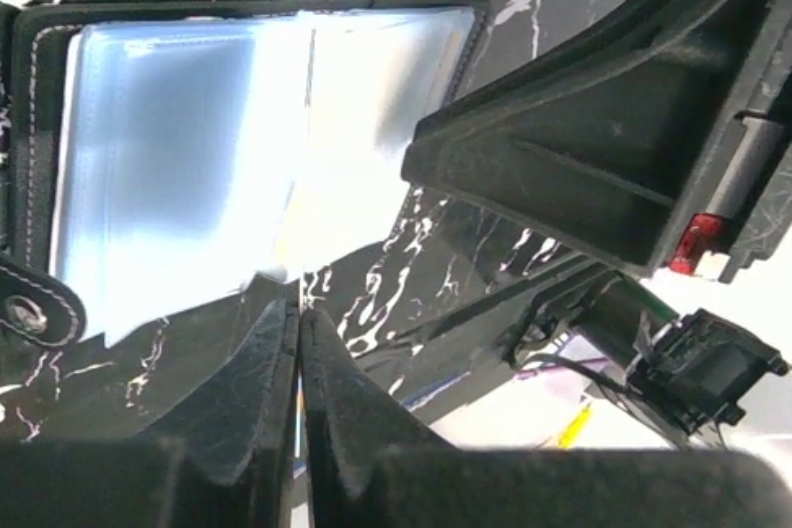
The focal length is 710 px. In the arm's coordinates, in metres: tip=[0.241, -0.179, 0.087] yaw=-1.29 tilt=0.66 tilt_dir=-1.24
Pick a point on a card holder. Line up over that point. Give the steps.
Card holder: at (212, 119)
Going straight down, the gripper lands at: (141, 149)
Offset right in the image ≈ 0.022 m
Offset up in the image ≈ -0.001 m
Image right, in the arm's axes = (cos(yaw), sin(yaw)) = (cos(-1.29), sin(-1.29)) = (0.277, -0.961)
Image up, in the arm's axes = (-sin(yaw), cos(yaw)) = (0.961, 0.277)
Move = offset right × image right + offset up × image up = 0.022 × (0.277, -0.961) + (-0.001) × (0.961, 0.277) = (0.005, -0.021) m
Target = tip + move = (0.241, -0.179) + (0.005, -0.021) = (0.246, -0.200) m
Distance to move = √(0.005² + (-0.021)²) = 0.022 m
Already lined up (within 0.02 m)? 0.022 ≥ 0.02, so no
